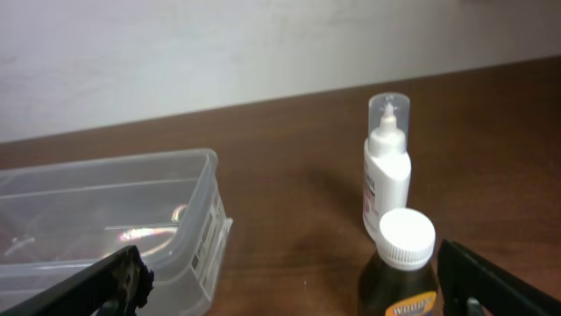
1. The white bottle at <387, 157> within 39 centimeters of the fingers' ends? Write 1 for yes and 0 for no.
1
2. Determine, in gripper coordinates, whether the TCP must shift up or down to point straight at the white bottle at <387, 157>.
Down.
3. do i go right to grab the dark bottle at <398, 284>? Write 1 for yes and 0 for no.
1
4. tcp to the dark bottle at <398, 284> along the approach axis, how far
4.5 centimeters.
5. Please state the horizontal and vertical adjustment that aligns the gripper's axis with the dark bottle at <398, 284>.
Right: 6.8 centimeters; down: 6.2 centimeters.
